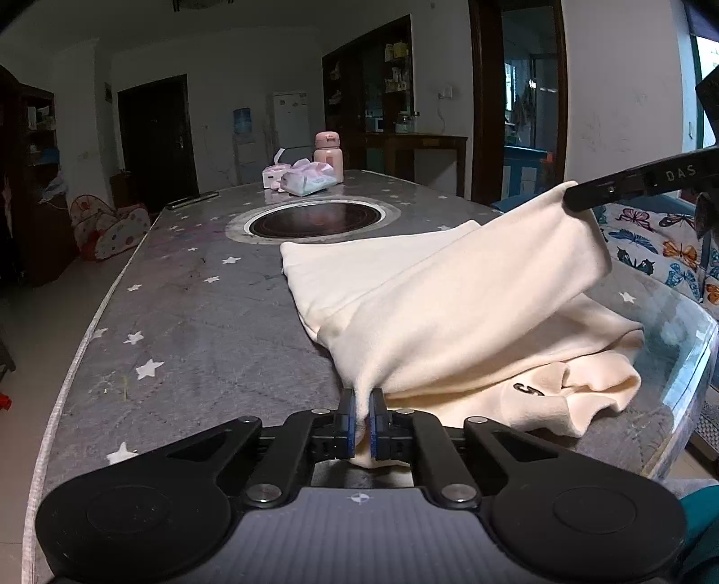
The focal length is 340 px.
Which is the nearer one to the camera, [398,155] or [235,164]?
[398,155]

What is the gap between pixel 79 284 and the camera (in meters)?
2.141

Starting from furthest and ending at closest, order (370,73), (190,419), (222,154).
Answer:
(222,154), (370,73), (190,419)

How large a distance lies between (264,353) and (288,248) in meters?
0.181

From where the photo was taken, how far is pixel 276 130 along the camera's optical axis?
3.893 m

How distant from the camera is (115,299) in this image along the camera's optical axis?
0.344 metres

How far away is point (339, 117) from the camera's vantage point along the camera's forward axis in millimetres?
4185

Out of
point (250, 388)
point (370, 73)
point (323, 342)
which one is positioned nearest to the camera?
point (250, 388)

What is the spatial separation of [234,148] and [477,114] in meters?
3.444

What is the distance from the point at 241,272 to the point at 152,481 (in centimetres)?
35.4

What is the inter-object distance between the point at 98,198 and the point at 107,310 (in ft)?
13.005

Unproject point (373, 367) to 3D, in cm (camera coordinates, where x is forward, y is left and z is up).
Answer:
(16.9, -0.6, -2.6)

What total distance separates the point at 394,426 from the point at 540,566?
7.5 centimetres

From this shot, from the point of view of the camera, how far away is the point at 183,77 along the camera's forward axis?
325.0cm

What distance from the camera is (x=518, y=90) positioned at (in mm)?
2903

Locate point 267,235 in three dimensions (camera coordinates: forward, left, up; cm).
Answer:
(51.6, 15.2, 13.0)

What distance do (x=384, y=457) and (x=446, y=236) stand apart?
390 mm

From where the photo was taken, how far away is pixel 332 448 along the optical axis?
10.1 centimetres

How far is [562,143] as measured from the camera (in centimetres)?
161.0

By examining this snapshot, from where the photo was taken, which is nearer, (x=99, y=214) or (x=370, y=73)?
(x=99, y=214)

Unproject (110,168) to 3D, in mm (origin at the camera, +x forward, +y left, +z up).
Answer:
(3001, 3149, 1852)

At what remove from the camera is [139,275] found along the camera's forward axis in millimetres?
406
